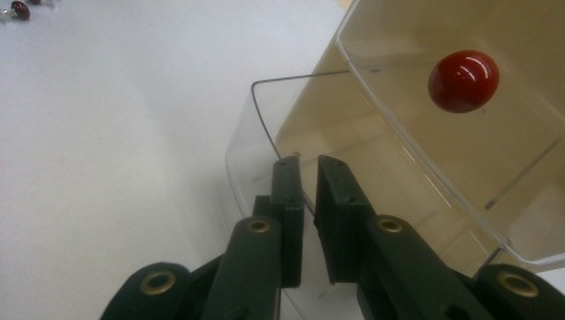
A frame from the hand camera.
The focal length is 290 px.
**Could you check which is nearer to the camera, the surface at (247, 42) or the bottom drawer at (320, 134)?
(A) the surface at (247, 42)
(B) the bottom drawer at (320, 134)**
(B)

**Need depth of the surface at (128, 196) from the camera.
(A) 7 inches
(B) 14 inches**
(A)

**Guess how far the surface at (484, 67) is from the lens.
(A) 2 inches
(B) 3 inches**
(B)

